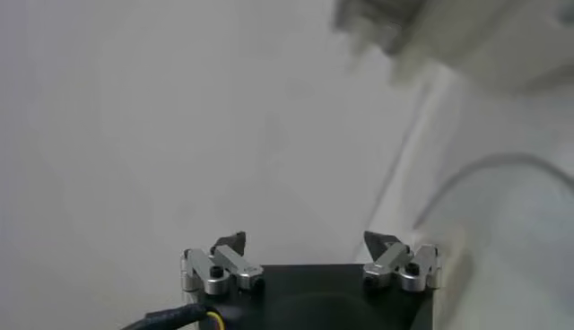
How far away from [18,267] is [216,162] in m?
0.60

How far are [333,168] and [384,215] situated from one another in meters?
0.15

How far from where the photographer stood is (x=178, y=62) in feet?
2.09

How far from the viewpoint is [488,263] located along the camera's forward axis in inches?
10.64

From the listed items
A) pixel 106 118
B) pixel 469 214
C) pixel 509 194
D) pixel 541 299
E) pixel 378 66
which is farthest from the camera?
pixel 106 118

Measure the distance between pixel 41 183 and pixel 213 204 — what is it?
424mm

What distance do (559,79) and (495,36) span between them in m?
0.08

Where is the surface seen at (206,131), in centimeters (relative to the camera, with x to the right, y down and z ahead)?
(-18.7, -8.2, 66.4)

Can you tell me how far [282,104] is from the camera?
0.64m

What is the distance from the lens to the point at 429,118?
1.778ft

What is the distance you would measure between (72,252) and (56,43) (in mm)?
502

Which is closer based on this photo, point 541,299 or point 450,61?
point 541,299

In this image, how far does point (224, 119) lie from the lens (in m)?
0.65

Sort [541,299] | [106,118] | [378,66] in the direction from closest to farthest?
[541,299]
[378,66]
[106,118]

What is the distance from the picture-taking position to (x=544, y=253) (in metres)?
0.22

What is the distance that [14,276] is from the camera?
2.498ft

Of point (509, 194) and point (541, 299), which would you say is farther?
point (509, 194)

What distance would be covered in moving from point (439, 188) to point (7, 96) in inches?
35.16

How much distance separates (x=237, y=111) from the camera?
0.65m

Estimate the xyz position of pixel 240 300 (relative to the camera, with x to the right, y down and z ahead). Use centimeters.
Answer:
(-2.4, 6.5, 14.4)

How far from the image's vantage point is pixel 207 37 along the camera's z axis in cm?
62.2

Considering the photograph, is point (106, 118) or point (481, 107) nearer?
point (481, 107)

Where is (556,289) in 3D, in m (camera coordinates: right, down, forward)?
(0.187, 0.085, 0.205)
